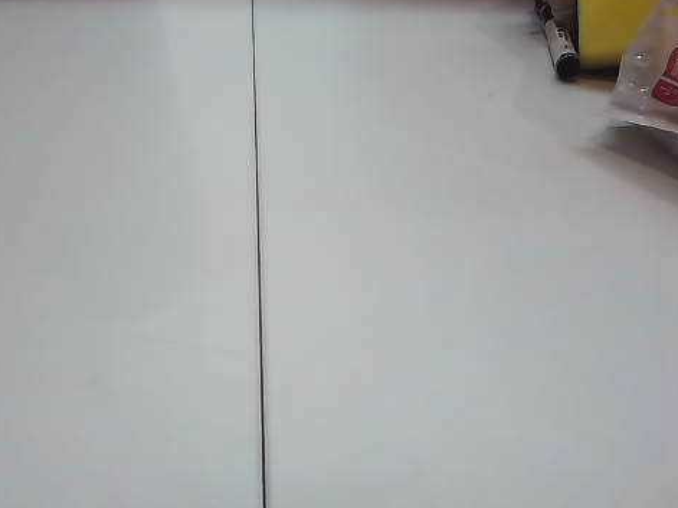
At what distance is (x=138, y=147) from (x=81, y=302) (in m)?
0.126

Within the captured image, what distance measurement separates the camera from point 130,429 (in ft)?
0.735

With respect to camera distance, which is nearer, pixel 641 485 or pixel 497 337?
pixel 641 485

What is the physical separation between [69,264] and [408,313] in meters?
0.151

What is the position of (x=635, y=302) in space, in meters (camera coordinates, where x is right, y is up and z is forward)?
(0.131, -0.022, 0.298)

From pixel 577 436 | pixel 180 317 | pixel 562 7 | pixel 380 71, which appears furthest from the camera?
pixel 562 7

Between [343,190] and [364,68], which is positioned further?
[364,68]

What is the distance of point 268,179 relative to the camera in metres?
0.351

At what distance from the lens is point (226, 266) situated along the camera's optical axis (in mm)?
294

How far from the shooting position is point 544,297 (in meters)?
0.296

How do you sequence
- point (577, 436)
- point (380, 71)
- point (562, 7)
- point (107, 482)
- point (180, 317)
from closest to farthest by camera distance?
point (107, 482) → point (577, 436) → point (180, 317) → point (380, 71) → point (562, 7)

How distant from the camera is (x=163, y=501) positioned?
8.06 inches

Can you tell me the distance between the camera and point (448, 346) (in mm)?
268

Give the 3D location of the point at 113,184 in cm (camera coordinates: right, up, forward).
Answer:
(-11.8, 3.6, 33.7)

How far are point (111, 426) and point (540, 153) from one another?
0.286m

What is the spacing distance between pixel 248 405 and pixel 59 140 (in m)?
0.215

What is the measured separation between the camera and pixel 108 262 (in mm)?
290

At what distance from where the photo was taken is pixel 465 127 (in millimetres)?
412

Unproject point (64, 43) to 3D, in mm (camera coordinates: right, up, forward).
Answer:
(-196, 150, 464)

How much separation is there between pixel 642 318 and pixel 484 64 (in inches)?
10.22

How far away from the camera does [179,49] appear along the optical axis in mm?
468

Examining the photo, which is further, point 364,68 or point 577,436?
point 364,68

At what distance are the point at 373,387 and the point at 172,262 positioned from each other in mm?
110
